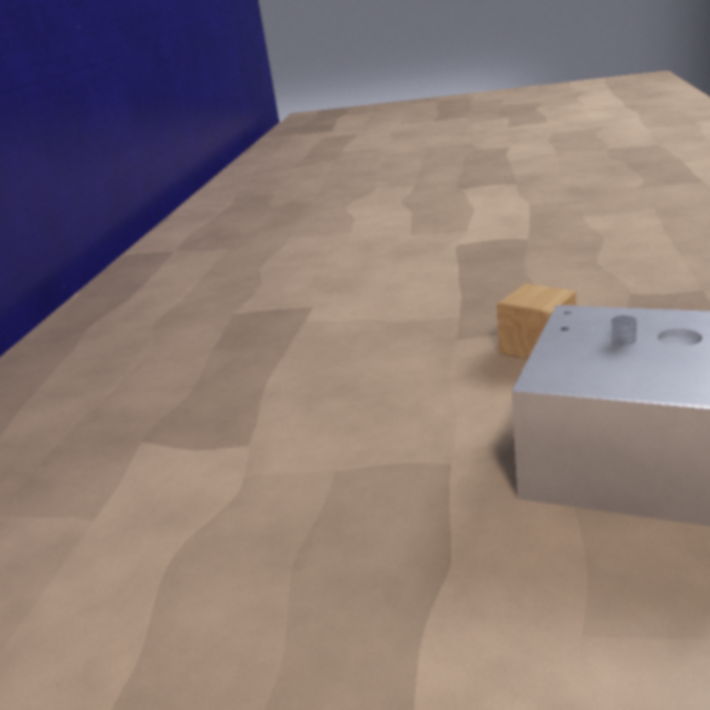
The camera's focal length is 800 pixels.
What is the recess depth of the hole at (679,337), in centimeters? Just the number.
0.4
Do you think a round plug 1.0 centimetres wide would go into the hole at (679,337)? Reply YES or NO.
YES.
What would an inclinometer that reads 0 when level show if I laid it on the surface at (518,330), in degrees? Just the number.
90
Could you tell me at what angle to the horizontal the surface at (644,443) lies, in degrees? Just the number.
90
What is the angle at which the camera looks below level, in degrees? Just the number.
26
